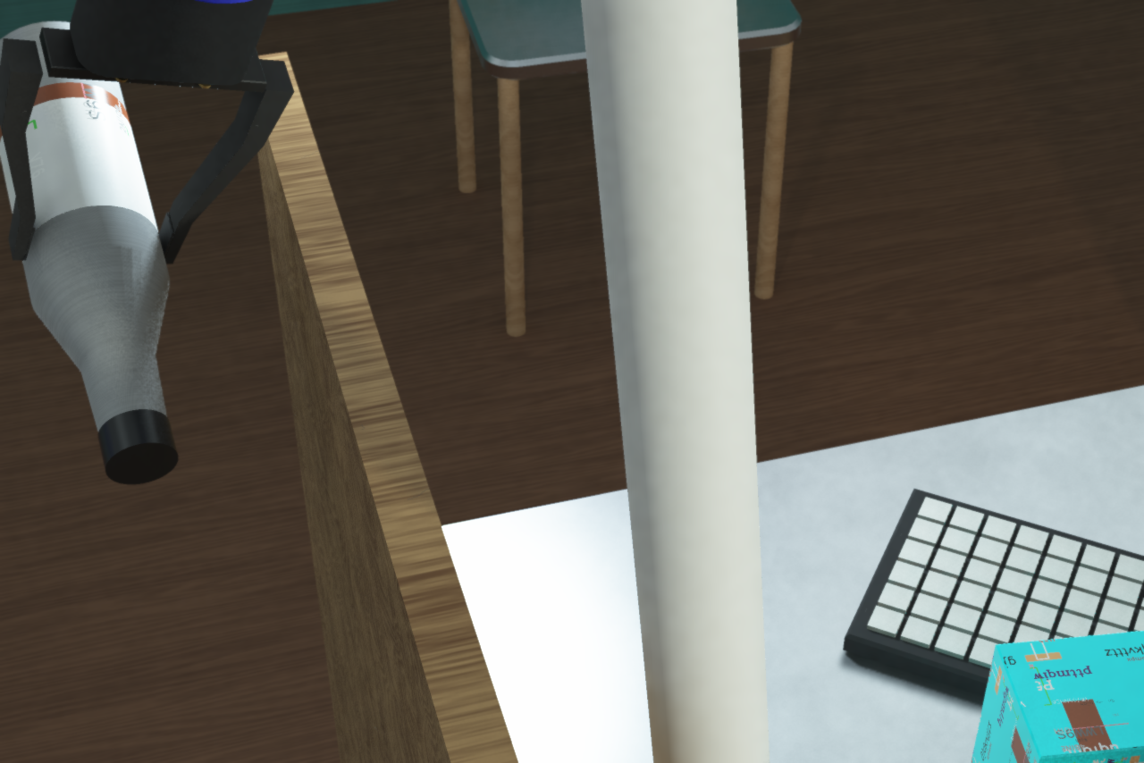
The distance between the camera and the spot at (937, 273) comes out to 112.1 inches.
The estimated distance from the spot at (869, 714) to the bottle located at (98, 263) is 18.5 inches.
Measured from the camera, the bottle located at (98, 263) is 31.3 inches away.
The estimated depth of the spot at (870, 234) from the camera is 115.2 inches.
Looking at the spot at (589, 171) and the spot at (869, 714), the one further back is the spot at (589, 171).
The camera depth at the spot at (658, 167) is 19.0 inches.
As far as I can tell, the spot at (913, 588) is 41.1 inches from the camera.
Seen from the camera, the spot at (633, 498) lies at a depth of 22.1 inches.
